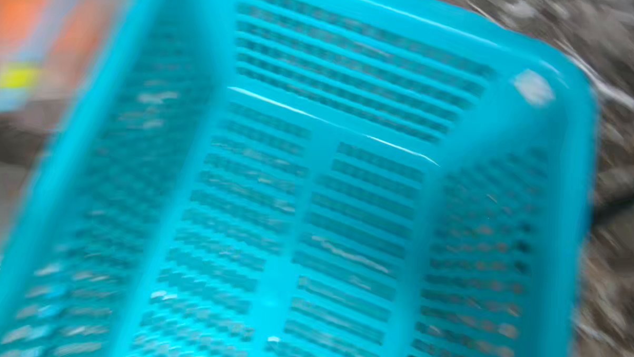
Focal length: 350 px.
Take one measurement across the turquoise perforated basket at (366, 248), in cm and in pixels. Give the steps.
True span ≈ 27.5 cm
Opposite edges: (21, 206), (578, 275)
Apparent span = √((578 − 21)² + (275 − 206)²) = 561 px
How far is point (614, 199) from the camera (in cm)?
29.5
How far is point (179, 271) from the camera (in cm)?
26.5
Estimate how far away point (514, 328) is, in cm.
18.6
